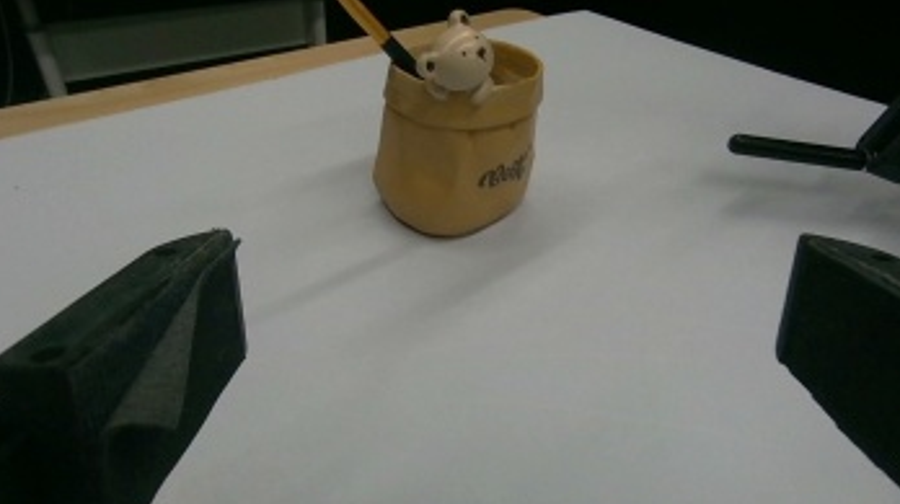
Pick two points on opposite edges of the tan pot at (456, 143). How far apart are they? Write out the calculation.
Physical size ≈ 7.3 cm
Edge pixels: (385, 126), (530, 147)
Size in pixels = √((530 − 385)² + (147 − 126)²) = 147 px
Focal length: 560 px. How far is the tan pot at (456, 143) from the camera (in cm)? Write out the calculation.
Depth = focal length × physical size / size in pixels = 560 × 7.3 / 147 = 27.8 cm
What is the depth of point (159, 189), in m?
0.303
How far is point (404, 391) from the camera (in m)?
0.207
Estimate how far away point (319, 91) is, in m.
0.422
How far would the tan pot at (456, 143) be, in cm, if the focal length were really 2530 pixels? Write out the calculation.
Depth = focal length × physical size / size in pixels = 2530 × 7.3 / 147 = 125.6 cm
